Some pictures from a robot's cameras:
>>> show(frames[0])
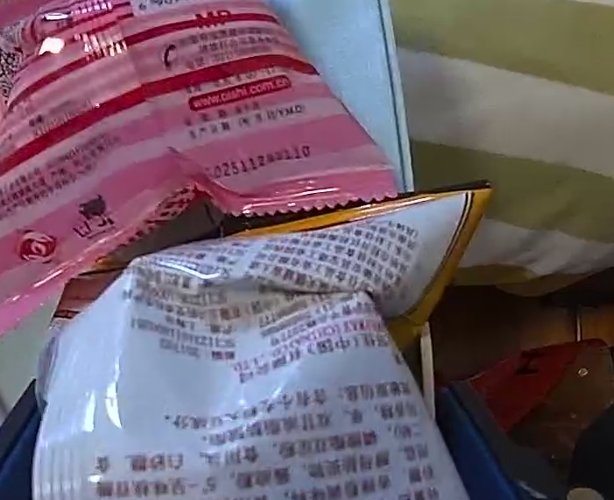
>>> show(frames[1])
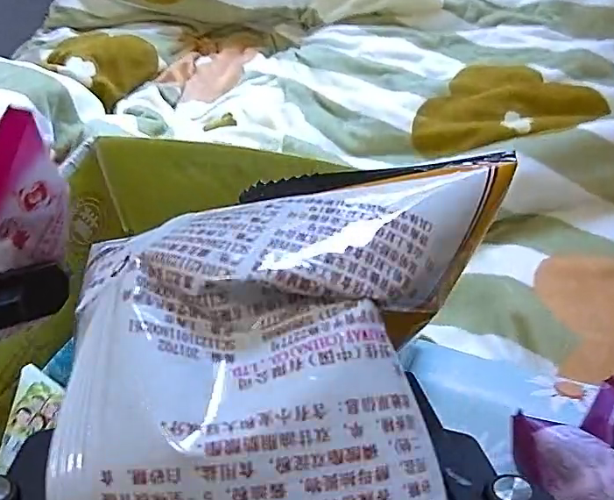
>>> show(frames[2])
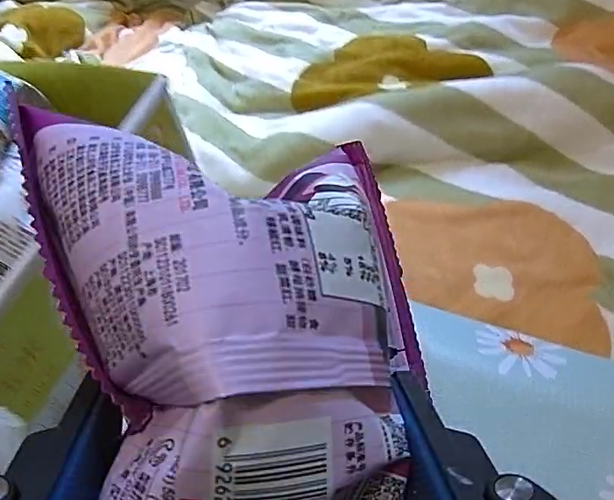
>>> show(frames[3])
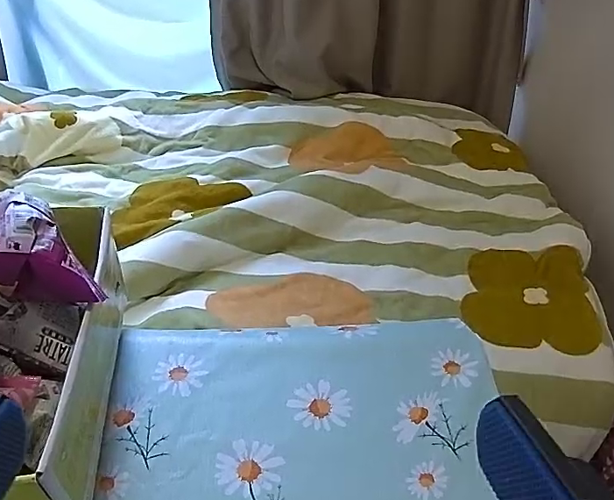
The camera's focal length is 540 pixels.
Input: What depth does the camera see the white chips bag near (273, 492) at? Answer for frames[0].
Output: That's 2.9 inches.
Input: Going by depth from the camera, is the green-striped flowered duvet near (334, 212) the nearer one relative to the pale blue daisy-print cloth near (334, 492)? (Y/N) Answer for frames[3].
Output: N
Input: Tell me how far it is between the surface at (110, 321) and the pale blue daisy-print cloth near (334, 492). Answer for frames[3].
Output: 11.1 inches or so.
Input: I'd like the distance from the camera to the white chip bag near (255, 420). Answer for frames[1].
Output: It's roughly 3.2 inches from the lens.
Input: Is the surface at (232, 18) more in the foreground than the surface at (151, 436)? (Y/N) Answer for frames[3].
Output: N
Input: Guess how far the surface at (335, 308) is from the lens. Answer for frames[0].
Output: Close to 3.7 inches.
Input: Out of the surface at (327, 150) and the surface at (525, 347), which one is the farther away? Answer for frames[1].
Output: Probably the surface at (327, 150).
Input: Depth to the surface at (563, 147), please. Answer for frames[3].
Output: Its depth is about 56.9 inches.
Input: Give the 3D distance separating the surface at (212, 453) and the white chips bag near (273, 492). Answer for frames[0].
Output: Straight line: 0.4 inches.
